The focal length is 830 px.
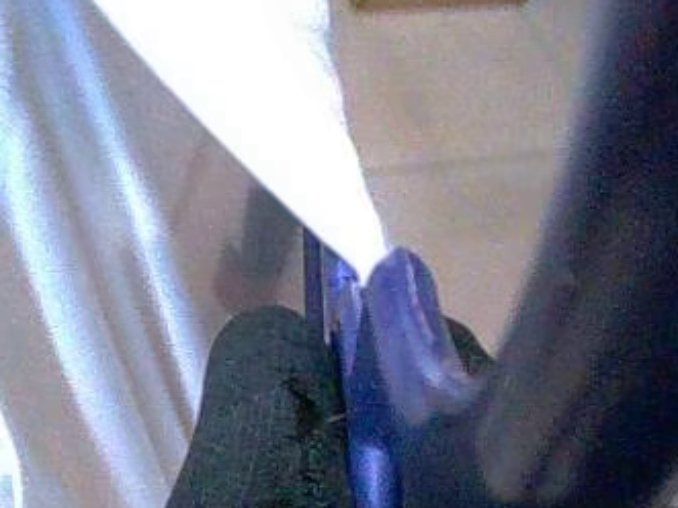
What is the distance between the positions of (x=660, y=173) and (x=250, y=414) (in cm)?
3.7

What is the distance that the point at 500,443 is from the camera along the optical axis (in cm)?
6.7

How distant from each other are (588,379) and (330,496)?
22mm

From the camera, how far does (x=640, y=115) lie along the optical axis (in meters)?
0.063

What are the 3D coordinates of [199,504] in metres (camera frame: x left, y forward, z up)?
(0.011, 0.063, -0.019)

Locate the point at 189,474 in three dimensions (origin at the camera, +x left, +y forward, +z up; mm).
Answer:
(12, 67, -18)

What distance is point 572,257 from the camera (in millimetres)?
66

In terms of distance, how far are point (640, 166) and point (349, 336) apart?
0.108ft

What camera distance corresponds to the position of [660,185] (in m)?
0.063

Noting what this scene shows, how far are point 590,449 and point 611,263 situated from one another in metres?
0.014

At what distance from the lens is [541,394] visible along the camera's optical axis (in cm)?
6.6

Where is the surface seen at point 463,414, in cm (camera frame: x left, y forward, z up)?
(-1.0, 6.9, -1.3)

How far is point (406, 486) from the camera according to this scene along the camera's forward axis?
7.0 cm

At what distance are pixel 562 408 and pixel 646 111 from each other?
2.3 centimetres

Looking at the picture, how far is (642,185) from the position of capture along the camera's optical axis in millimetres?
63

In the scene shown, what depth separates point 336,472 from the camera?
68mm

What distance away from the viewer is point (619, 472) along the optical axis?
2.55 inches
